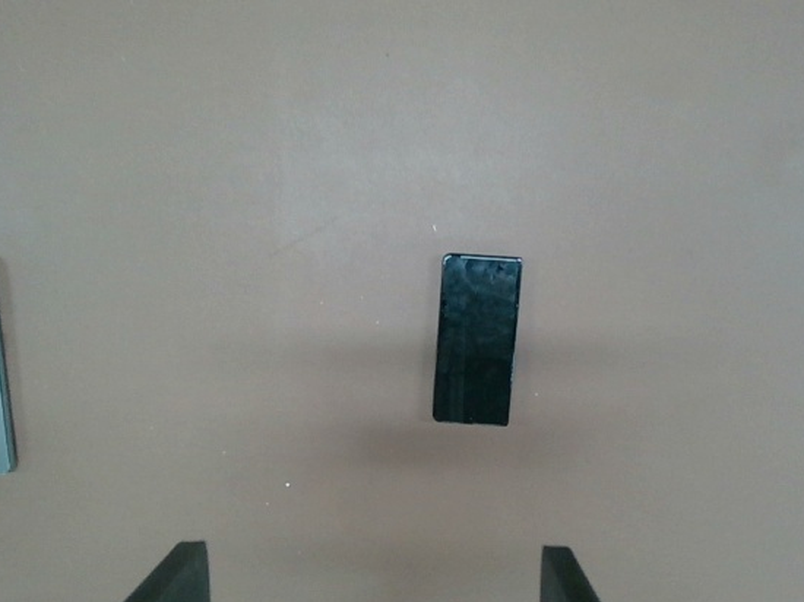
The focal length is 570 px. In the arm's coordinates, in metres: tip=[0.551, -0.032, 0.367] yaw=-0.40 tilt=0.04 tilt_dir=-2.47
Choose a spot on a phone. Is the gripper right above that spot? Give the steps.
Phone: pixel (480, 291)
Going straight down, the gripper lands at: (410, 356)
Gap right in the image ≈ 0.064 m
Gap up in the image ≈ 0.060 m
Image right, in the arm's axes = (cos(yaw), sin(yaw)) = (cos(-0.40), sin(-0.40)) = (0.921, -0.389)
Image up, in the arm's axes = (-sin(yaw), cos(yaw)) = (0.389, 0.921)
Move = gap right × image right + gap up × image up = 0.064 × (0.921, -0.389) + 0.060 × (0.389, 0.921) = (0.082, 0.030) m
Target = tip + move = (0.551, -0.032) + (0.082, 0.030) = (0.633, -0.002) m
Length of the move = √(0.082² + 0.030²) = 0.087 m
Lined up (within 0.02 m)? 0.087 ≥ 0.02, so no
